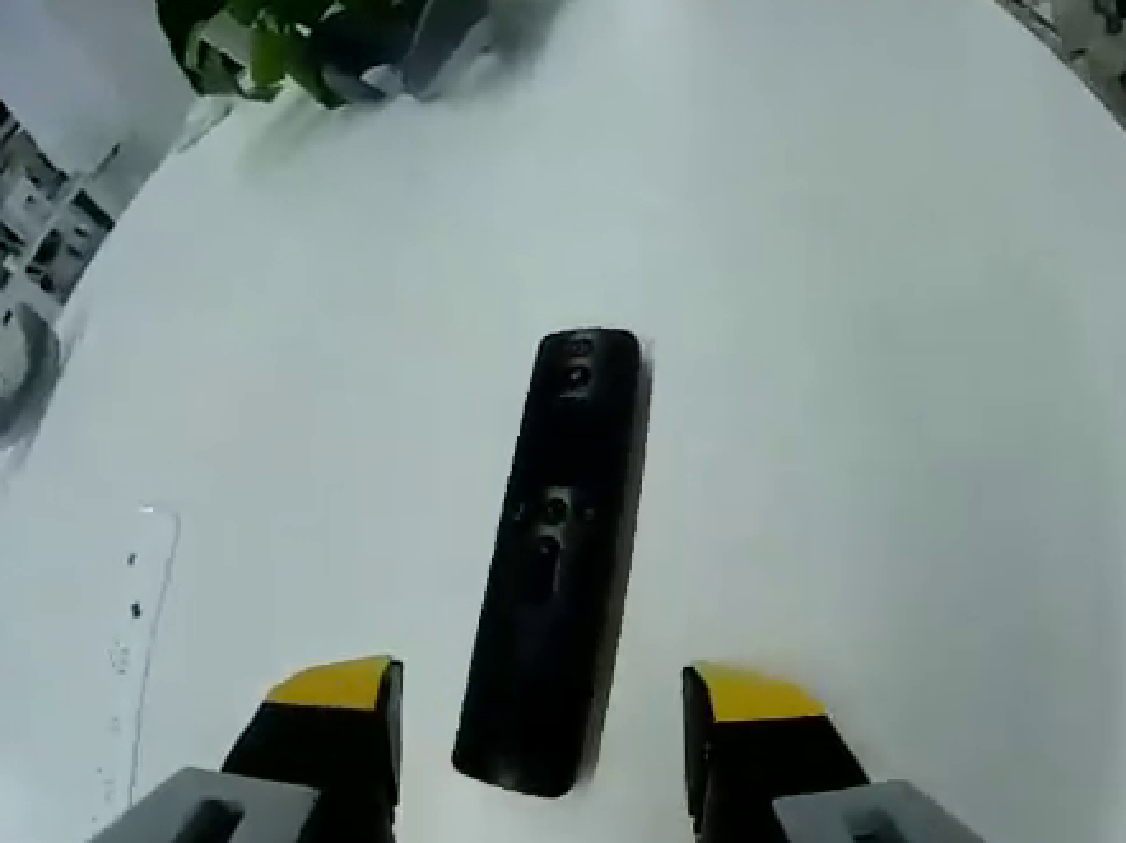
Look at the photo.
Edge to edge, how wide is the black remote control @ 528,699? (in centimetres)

About 3.8 centimetres across.

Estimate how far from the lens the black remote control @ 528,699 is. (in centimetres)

The camera is 13.8 centimetres from the black remote control @ 528,699.

